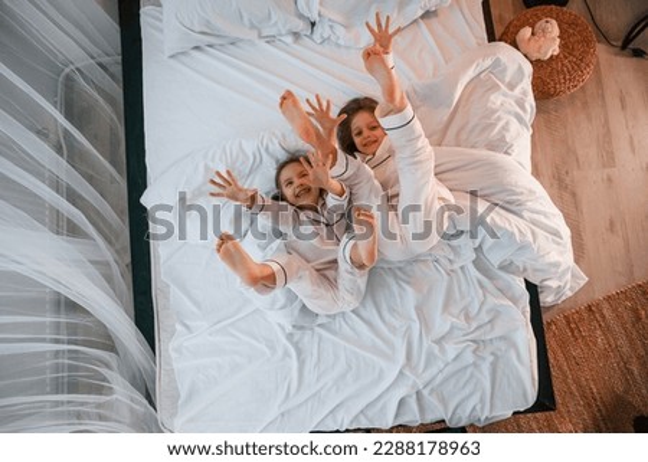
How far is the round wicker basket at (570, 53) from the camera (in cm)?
176.6
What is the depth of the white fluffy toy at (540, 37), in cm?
172.6
